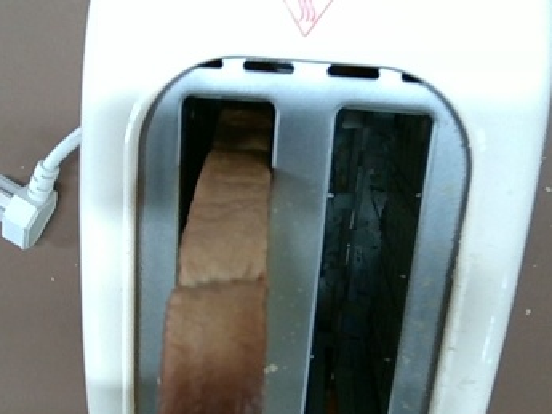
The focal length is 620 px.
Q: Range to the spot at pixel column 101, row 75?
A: 6.5 inches
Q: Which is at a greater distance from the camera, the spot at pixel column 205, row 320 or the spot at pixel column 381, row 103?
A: the spot at pixel column 381, row 103
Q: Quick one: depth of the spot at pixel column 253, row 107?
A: 7.2 inches
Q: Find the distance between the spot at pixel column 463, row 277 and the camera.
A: 6.8 inches
